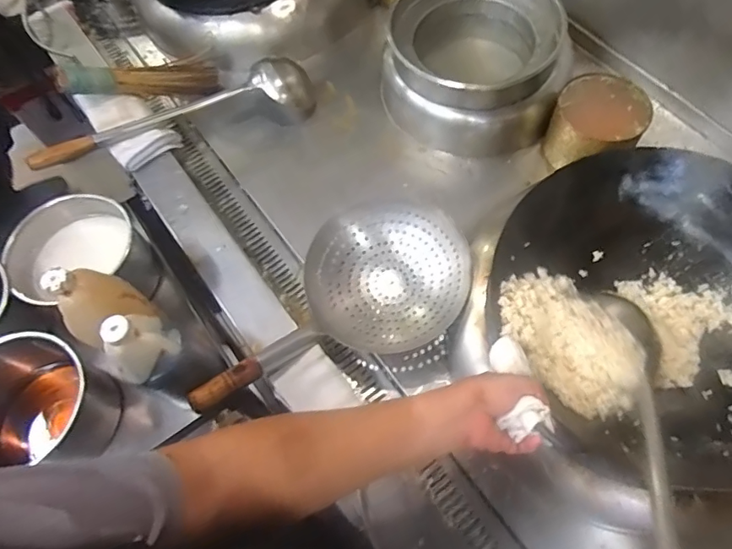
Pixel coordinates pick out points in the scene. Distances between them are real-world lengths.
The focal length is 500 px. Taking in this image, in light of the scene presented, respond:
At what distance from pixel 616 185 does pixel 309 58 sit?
2.343 ft

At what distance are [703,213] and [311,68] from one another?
818 millimetres

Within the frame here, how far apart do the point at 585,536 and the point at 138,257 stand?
775 millimetres

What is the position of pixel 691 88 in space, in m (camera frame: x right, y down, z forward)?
(0.621, -0.355, 0.912)

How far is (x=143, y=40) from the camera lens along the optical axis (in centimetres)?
114.8

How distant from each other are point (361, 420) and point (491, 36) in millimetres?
838

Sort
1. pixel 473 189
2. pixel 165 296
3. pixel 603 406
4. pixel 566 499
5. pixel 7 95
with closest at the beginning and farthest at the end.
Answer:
pixel 603 406
pixel 566 499
pixel 165 296
pixel 473 189
pixel 7 95

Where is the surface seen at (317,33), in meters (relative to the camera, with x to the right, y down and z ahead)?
(-0.102, -0.519, 1.092)

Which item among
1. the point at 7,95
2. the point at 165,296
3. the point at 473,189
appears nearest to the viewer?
the point at 165,296

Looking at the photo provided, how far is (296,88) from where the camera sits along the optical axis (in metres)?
0.99

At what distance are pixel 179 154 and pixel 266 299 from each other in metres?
0.39

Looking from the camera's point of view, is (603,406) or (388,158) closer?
(603,406)

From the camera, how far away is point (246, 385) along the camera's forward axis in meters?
0.68

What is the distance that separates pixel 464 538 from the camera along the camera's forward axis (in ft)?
2.23

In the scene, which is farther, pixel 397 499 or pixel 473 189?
pixel 473 189

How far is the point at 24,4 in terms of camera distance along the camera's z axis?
3.639 feet

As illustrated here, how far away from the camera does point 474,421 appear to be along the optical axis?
486 mm

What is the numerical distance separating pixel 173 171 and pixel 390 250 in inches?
16.60

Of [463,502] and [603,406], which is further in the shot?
[463,502]

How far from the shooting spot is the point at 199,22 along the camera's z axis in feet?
3.48

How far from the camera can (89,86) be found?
3.092 ft

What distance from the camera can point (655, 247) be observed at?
0.71 m

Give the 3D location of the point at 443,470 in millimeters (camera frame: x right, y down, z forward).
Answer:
(114, 287, 726)
